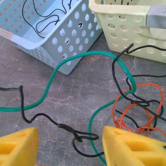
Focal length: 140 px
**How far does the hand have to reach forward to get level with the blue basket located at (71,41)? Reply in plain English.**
The forward offset of the blue basket located at (71,41) from the gripper's fingertips along the tool axis is 5in.

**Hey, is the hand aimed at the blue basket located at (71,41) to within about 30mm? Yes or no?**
no

